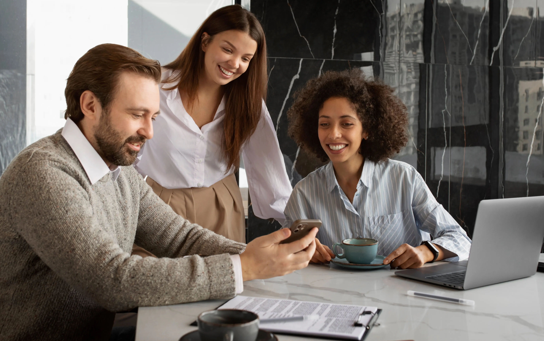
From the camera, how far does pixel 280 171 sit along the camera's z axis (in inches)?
88.7

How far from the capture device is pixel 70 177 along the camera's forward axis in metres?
1.10

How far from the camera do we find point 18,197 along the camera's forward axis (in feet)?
3.46

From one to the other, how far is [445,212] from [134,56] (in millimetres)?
1207

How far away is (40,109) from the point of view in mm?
2991

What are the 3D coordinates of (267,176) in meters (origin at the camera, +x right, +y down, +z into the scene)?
(-0.02, 0.03, 2.25)

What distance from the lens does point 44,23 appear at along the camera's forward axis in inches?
116

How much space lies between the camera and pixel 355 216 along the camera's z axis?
1833 millimetres

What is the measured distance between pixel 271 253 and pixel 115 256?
356 millimetres

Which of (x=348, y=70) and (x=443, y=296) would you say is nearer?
(x=443, y=296)

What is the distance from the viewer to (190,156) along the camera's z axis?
2038 millimetres

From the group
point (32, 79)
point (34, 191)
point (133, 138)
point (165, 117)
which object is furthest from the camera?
point (32, 79)

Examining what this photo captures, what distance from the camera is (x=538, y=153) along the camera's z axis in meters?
3.63

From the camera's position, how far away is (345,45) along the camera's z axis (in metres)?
3.27

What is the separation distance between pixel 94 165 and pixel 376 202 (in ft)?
3.49

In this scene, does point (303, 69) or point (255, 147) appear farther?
point (303, 69)

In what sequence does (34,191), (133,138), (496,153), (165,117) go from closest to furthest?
1. (34,191)
2. (133,138)
3. (165,117)
4. (496,153)

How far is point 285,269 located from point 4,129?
8.09ft

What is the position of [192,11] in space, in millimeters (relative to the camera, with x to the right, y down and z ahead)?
(-515, -1022, 3157)

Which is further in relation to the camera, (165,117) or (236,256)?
(165,117)

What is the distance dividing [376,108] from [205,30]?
2.63 ft

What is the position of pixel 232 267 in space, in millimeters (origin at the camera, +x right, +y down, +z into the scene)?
(-87, 216, 1089)

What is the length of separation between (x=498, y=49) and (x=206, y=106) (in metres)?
2.42
